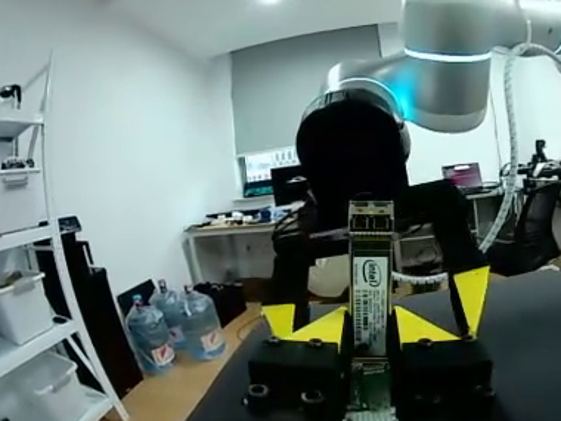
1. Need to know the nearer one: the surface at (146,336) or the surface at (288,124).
surface at (146,336)
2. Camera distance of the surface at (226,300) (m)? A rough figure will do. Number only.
2.4
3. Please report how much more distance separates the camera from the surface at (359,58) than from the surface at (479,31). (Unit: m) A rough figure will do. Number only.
2.6
